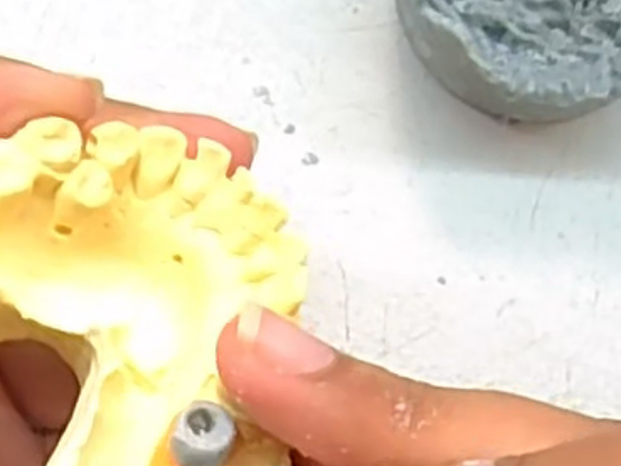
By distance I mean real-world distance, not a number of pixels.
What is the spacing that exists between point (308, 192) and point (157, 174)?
54 millimetres

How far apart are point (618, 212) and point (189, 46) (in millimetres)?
82

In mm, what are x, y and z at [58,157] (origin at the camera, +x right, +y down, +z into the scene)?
(-30, -9, 118)

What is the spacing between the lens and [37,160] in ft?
0.384

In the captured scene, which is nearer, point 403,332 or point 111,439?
point 111,439

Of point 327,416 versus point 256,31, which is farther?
point 256,31

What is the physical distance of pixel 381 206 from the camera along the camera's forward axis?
0.585 feet

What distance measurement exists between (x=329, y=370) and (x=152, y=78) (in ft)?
0.290

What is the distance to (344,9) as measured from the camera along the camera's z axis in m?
0.177

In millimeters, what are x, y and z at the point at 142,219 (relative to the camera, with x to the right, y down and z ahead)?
(-22, -2, 128)

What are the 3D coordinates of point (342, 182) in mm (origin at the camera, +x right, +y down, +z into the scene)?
(6, -9, 178)

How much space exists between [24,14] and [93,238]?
68 millimetres

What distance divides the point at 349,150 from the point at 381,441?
0.083 metres

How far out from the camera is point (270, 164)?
7.04 inches

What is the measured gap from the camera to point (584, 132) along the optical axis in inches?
6.98

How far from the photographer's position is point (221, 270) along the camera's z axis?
0.417 ft

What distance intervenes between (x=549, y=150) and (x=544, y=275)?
0.88 inches

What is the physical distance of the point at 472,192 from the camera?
178 millimetres

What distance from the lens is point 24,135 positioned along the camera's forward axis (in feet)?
0.387

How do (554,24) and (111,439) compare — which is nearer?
(111,439)

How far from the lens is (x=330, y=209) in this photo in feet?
0.586
